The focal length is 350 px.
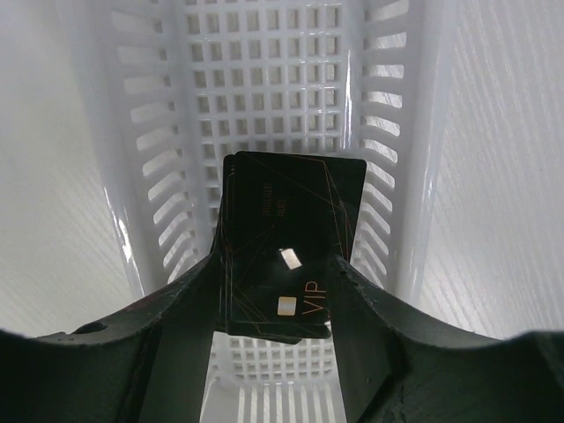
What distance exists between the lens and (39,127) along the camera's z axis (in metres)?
0.141

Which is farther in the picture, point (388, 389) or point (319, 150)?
point (319, 150)

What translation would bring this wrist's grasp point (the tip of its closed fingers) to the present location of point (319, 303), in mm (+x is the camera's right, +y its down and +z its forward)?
(22, 23, 17)

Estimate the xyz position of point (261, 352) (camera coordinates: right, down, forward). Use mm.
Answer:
(-12, 78, 195)

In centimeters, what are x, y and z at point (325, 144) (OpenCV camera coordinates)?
(1.9, -3.0, 14.8)

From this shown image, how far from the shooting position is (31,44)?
0.129 metres

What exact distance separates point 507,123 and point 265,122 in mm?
103

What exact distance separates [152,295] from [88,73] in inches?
3.59

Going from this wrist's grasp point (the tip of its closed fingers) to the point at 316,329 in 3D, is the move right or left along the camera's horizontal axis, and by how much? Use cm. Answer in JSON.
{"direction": "right", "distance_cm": 2.1}

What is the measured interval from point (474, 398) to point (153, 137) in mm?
137

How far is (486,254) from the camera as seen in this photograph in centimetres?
17.2

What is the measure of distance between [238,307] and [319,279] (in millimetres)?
42

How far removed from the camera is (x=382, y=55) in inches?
5.29

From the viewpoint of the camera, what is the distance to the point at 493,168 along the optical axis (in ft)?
0.506

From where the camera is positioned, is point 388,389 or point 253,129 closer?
point 388,389

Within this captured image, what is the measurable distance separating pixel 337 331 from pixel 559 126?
0.131 m

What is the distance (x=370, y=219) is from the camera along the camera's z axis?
0.536 ft

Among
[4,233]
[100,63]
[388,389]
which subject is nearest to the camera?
[388,389]

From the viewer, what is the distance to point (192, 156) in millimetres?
149

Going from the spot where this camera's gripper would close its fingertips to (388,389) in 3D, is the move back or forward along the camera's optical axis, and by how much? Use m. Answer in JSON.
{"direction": "back", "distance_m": 0.081}

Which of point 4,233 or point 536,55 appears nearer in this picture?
point 536,55

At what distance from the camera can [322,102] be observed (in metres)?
0.141

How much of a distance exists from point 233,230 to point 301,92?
65 mm

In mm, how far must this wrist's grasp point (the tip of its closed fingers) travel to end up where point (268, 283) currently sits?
18

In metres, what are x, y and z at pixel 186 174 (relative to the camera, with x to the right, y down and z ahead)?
(-0.042, -0.018, 0.151)

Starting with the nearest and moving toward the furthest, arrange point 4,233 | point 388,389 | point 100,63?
point 388,389 < point 100,63 < point 4,233

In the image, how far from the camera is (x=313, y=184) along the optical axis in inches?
5.70
